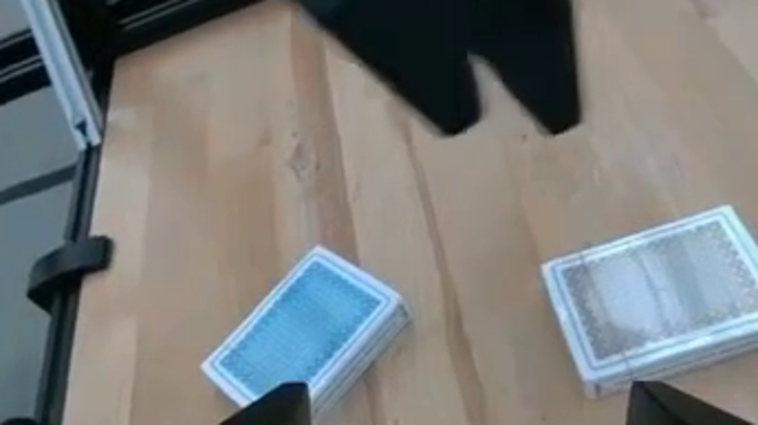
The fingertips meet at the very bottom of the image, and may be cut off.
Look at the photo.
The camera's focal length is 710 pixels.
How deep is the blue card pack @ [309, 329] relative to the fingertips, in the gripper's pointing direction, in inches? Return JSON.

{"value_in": 9.0}

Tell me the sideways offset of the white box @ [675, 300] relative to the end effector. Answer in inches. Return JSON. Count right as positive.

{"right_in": 4.2}

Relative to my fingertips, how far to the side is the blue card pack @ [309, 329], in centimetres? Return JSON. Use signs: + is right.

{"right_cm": -5.6}

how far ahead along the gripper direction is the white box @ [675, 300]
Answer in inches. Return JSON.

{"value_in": 7.3}

